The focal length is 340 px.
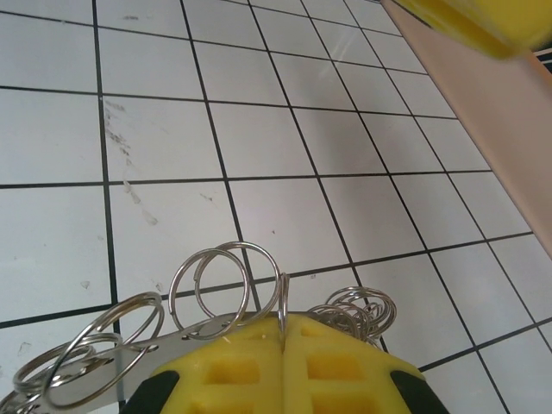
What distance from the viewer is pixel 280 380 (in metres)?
0.061

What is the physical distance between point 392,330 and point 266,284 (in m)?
0.120

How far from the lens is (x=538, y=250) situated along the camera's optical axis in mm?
429

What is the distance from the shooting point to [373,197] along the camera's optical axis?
14.61 inches

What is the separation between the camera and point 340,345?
0.072 m

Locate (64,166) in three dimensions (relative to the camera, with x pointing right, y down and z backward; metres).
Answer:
(-0.166, -0.034, -0.265)

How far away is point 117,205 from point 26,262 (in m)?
0.070

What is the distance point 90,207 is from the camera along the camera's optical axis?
0.257 metres

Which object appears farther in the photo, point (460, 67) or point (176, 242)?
point (460, 67)

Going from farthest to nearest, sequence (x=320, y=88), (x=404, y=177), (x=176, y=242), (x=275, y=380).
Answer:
(x=320, y=88) → (x=404, y=177) → (x=176, y=242) → (x=275, y=380)

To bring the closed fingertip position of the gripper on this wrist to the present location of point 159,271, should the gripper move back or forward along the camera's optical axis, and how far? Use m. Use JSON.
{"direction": "forward", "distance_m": 0.158}

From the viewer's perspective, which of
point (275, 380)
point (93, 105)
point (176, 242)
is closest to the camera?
point (275, 380)

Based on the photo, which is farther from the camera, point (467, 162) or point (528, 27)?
point (467, 162)

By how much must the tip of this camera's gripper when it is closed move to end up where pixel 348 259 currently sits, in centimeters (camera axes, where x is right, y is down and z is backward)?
(6.6, 1.1, -22.5)

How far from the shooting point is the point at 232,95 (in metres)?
0.375

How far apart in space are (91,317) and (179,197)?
0.112 meters

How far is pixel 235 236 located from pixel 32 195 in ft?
0.501

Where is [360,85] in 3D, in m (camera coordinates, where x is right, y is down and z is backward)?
(0.119, -0.176, -0.477)

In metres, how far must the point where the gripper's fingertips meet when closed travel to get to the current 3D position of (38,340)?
0.189

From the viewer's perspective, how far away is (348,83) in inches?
18.53

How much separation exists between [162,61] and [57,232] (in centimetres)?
21.8

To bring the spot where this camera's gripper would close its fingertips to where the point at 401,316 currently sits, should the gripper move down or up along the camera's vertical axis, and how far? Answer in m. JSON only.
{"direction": "down", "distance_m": 0.061}

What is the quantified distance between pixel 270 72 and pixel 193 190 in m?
0.208

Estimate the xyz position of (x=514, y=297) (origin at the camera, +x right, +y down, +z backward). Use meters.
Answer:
(0.263, 0.095, -0.371)

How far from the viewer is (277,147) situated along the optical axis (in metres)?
0.359

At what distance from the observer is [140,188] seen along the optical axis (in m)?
0.279

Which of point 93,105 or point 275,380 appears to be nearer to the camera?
point 275,380
